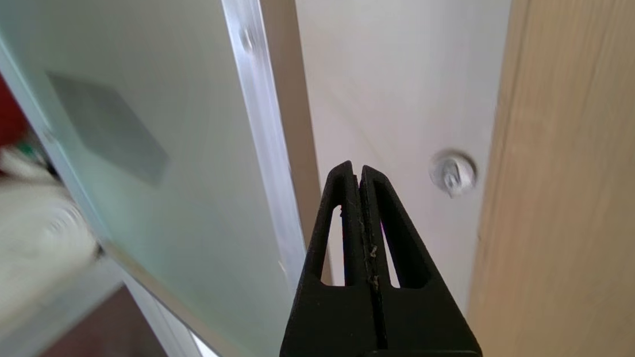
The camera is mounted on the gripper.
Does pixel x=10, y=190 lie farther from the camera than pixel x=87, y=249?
No.
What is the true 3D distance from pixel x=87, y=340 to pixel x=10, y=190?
32.0 cm.
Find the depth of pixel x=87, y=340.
73.4 cm.
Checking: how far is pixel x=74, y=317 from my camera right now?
70.5 cm.
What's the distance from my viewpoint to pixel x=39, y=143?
69.3 cm.
